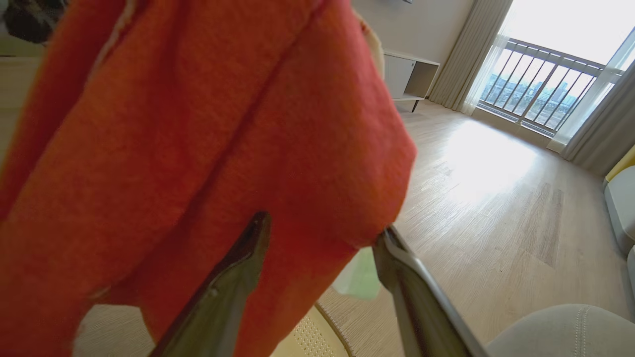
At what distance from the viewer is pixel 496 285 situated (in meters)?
0.819

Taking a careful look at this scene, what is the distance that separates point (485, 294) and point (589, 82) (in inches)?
121.64

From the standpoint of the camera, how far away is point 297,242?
0.338ft

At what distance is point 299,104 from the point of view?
83 mm

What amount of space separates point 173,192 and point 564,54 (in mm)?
3801

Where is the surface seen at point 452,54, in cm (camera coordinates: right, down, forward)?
(169.0, -154.4, 304.0)

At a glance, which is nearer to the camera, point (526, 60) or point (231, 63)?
point (231, 63)

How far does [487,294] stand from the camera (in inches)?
30.67

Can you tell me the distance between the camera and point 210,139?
0.085 meters

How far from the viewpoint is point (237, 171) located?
93 mm

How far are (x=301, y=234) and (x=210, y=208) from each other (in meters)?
0.038

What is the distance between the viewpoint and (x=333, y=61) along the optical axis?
0.076 metres

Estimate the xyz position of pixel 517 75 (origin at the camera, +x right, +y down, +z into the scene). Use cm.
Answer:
(233.4, -120.6, 280.6)

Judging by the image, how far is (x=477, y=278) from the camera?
0.823 m

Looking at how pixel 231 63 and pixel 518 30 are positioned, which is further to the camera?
pixel 518 30

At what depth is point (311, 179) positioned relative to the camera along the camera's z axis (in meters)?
0.090

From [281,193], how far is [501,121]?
366.6cm

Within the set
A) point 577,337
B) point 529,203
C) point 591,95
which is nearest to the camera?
point 577,337

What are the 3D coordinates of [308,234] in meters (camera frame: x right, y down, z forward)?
(-0.003, 0.023, 0.101)

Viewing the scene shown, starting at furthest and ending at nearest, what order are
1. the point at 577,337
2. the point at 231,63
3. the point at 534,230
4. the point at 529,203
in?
the point at 529,203 → the point at 534,230 → the point at 577,337 → the point at 231,63

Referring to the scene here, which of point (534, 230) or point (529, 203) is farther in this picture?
point (529, 203)

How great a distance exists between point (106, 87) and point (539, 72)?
149.71 inches

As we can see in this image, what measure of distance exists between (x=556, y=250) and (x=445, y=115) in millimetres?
1965
